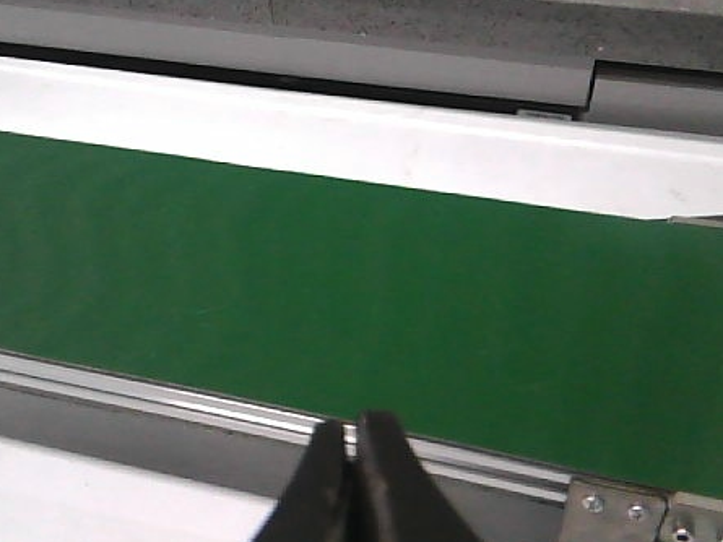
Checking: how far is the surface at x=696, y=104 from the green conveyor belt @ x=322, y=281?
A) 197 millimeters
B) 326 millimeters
B

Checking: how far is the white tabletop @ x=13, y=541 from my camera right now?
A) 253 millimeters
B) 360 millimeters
B

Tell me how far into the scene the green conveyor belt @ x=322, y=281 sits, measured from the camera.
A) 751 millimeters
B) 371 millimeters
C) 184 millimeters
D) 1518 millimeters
B

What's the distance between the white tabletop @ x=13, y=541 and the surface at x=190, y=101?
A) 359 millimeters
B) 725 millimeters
A

